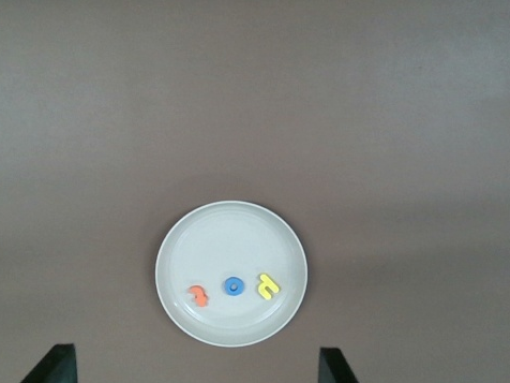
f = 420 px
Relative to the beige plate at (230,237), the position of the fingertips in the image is lower.
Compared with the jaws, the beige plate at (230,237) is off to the right.
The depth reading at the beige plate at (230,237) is 55 cm.
